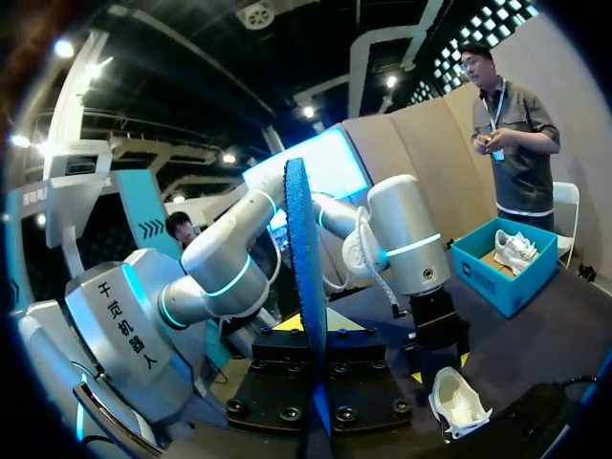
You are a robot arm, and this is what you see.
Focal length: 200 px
farther from camera: pixel (x=238, y=356) than pixel (x=249, y=300)? -> Yes.
Quick one: pixel (x=146, y=238) nearer the lens than pixel (x=281, y=122)? -> Yes.
Of the two, pixel (x=414, y=75) and pixel (x=399, y=201), which is closest to the camera? -> pixel (x=399, y=201)
How far away does pixel (x=285, y=98) sit from the point where this was shot? [m] Number only. -> 3.95
how far away is pixel (x=414, y=75) from pixel (x=146, y=238)
[m] Number only. -> 6.46
